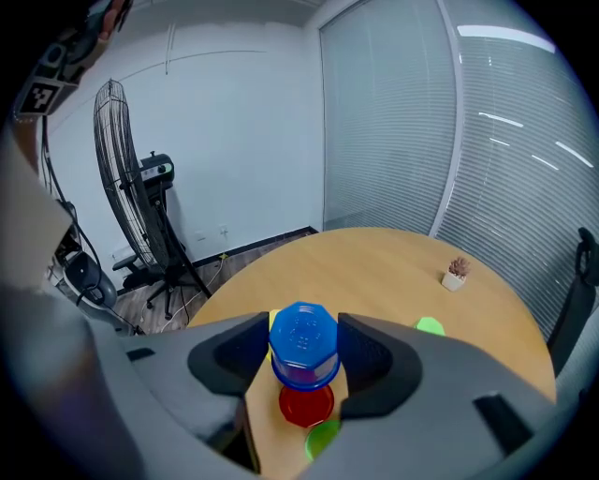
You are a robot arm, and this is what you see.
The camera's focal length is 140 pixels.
depth of point (259, 127) relative to the round table seen at (373, 272), how much more
Answer in metres. -> 0.76 meters
Camera distance of the blue cup seen at (303, 349)? Answer in metres. -> 0.09 meters
Check: point (216, 189) nearer than 0.96 meters to camera? (Y/N) -> N
Which one is closer up, point (211, 199) or point (359, 277)? -> point (359, 277)
How far into the scene is point (260, 236), counting from the camera? Answer in metres. -> 1.70 meters
Taking depth into account, what's the distance between the round table seen at (373, 272) and point (211, 199)? Answer in metres. -> 1.51 meters
Point (252, 294) is how far from the camera? Answer in metres. -> 0.30 meters
From where this photo was taken, how far away is point (347, 235)? Answer in metres. -> 0.49 meters
